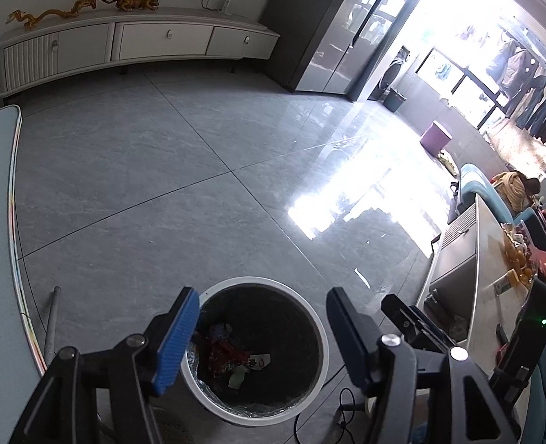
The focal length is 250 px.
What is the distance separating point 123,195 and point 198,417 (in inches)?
26.63

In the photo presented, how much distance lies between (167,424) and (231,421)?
29.0cm

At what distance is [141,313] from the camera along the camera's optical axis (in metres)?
0.534

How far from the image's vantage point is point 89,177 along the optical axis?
67.5 centimetres

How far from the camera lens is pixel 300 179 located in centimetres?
111.7

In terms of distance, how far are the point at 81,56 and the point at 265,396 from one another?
151.9 centimetres

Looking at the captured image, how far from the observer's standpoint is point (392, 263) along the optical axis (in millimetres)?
1051

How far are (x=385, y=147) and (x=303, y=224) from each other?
140.6 cm

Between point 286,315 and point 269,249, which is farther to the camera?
point 269,249

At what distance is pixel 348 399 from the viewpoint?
600 millimetres

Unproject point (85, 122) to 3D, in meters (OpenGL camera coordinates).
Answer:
(-0.799, 0.433, -0.793)

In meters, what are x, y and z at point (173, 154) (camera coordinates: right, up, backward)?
(-0.380, 0.262, -0.892)

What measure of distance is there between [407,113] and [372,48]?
5.783 feet

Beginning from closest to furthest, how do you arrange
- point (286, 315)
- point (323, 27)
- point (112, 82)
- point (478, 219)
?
point (286, 315)
point (478, 219)
point (112, 82)
point (323, 27)

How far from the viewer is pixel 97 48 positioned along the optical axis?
78.0cm

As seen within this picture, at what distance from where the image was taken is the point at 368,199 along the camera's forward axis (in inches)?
49.95

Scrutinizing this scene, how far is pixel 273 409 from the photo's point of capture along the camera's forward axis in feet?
1.027

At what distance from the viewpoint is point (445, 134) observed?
7.845ft

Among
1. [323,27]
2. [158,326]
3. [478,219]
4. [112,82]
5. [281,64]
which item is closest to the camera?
[158,326]

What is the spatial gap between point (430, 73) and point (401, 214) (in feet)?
10.131

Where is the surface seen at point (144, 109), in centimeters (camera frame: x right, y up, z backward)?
(-59.8, 53.0, -98.3)

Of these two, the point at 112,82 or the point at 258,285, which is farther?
the point at 112,82

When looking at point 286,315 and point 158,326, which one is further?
point 286,315
